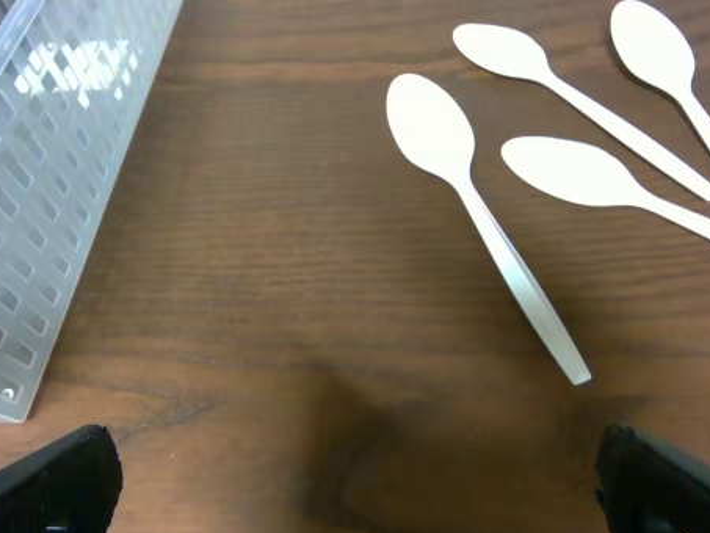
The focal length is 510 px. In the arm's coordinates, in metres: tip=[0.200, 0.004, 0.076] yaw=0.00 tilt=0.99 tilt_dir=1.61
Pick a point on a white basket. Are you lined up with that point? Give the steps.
White basket: pixel (2, 83)
Going straight down, the gripper lands at: (366, 524)
Error right in the picture ≈ -0.123 m
Error up in the picture ≈ 0.131 m
Picture right, in the arm's axes = (cos(yaw), sin(yaw)) = (cos(0.00), sin(0.00)) = (1.000, 0.000)
Picture up, in the arm's axes = (-sin(yaw), cos(yaw)) = (0.000, 1.000)
Move = error right × picture right + error up × picture up = -0.123 × (1.000, 0.000) + 0.131 × (0.000, 1.000) = (-0.123, 0.131) m
New position = tip + move = (0.200, 0.004) + (-0.123, 0.131) = (0.077, 0.135) m
Length of the move = √((-0.123)² + 0.131²) = 0.180 m
Lined up (within 0.02 m)? 0.180 ≥ 0.02, so no
